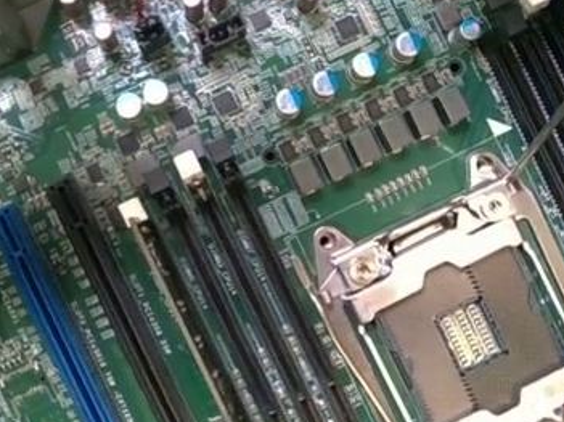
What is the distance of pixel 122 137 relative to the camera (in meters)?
0.200

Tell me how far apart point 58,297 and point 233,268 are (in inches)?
2.21

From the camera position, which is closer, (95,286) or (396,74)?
(95,286)

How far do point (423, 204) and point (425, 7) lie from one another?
2.53 inches

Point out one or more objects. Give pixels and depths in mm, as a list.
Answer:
- CPU socket (461, 340): 208 mm

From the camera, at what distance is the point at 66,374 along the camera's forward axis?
0.187 metres

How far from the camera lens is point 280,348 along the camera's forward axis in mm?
198

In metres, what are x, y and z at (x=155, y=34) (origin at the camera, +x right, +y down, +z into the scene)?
(-0.038, -0.052, 0.186)

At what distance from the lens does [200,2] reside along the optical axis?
193 millimetres

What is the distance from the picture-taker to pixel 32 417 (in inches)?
7.68

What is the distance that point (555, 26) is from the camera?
20.9 cm

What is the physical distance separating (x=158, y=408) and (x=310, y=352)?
5.0 centimetres

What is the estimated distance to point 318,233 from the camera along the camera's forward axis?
204 mm

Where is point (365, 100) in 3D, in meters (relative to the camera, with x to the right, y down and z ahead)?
(0.027, -0.036, 0.208)

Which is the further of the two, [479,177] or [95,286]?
[479,177]

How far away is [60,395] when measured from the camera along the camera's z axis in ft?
0.645
